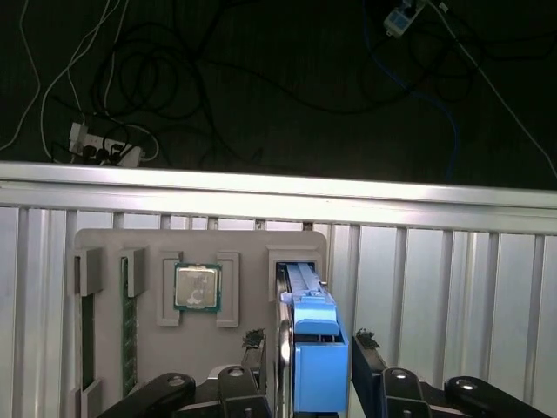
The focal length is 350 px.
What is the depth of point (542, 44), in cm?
109.2
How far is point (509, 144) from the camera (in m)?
1.109
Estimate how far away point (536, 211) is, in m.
0.289
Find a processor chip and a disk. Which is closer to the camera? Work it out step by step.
Processor chip: at (197, 286), depth: about 26.8 cm
Disk: at (319, 367), depth: about 13.1 cm
Comparison: 13.1 < 26.8
Closer: disk
